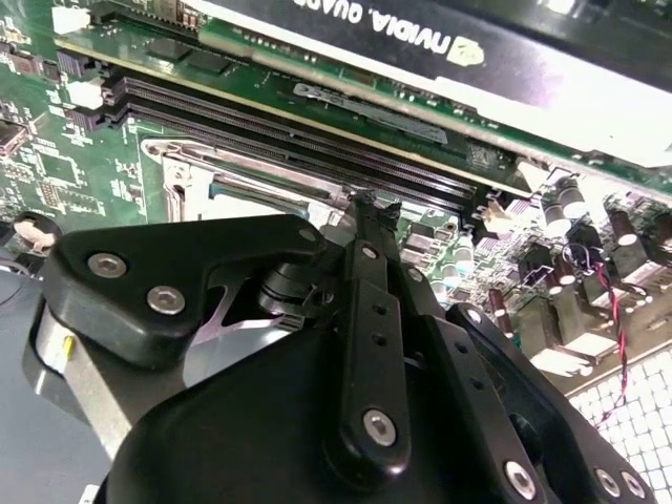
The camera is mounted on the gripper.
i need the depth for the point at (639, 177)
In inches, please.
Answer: 2.6 inches
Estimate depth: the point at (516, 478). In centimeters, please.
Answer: 6.3 centimeters
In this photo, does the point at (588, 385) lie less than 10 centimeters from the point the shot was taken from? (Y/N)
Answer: N
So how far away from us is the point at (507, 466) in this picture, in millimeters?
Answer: 65 millimeters
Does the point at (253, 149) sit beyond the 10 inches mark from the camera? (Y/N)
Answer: N
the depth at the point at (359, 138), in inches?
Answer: 4.4 inches
